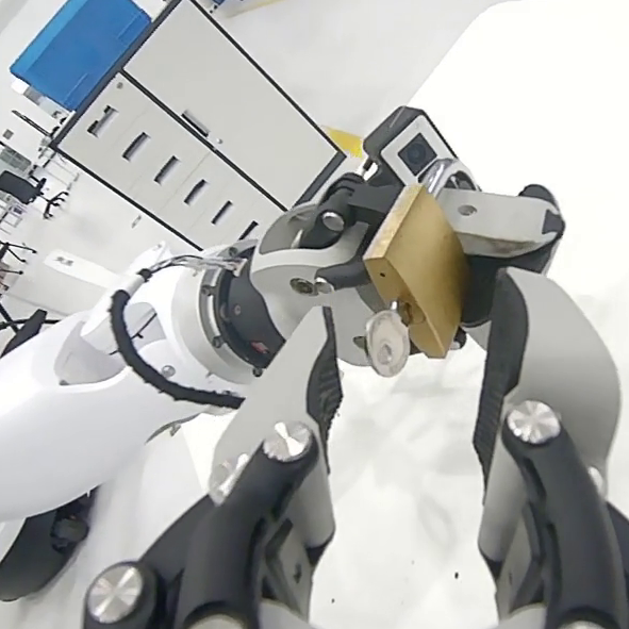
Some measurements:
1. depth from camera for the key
The camera's distance to the key comes out to 14.7 cm.
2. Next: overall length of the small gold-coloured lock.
The overall length of the small gold-coloured lock works out to 4.4 cm.
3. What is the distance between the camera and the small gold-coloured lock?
Looking through the camera, the small gold-coloured lock is about 15.3 cm away.
